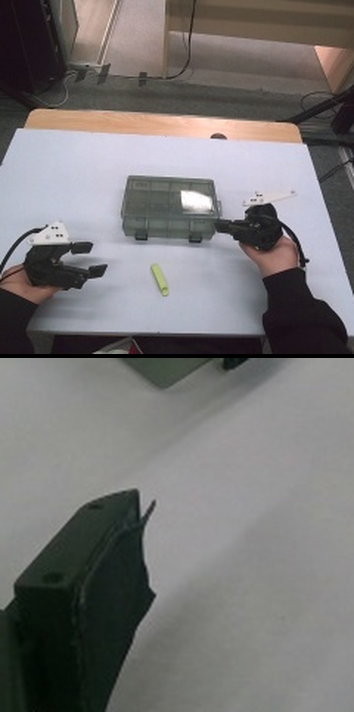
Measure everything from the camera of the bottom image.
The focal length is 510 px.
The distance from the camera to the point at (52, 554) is 7.9 cm.
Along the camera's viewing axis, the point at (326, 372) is 19.0 cm out.
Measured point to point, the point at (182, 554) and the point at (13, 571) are 4.4 cm apart.
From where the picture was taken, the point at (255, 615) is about 13.8 cm away.
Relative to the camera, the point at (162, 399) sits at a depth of 17.1 cm.
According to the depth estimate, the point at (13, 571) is 13.6 cm from the camera.
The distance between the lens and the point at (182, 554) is 14.4 cm.
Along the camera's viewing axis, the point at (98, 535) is 8.4 cm out.
